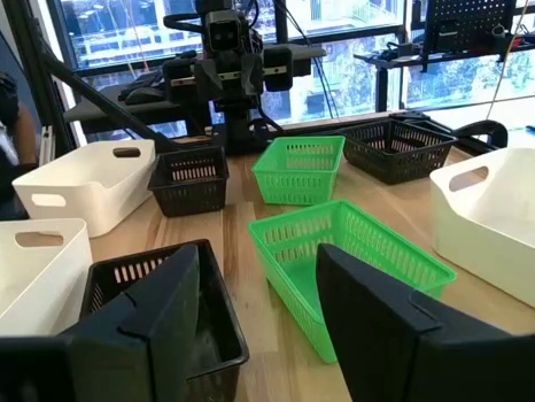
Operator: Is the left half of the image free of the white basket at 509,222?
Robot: yes
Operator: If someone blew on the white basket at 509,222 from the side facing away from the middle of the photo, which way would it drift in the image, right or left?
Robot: left
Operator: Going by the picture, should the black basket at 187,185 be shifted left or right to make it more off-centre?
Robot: left
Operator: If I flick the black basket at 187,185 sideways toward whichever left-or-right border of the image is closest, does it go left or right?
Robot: left
